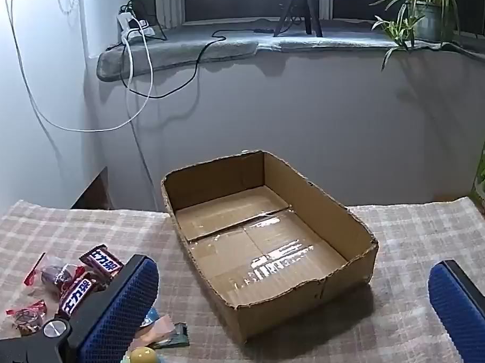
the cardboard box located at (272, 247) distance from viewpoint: 390 mm
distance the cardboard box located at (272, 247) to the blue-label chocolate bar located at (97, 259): 216 mm
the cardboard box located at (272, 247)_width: 181 mm
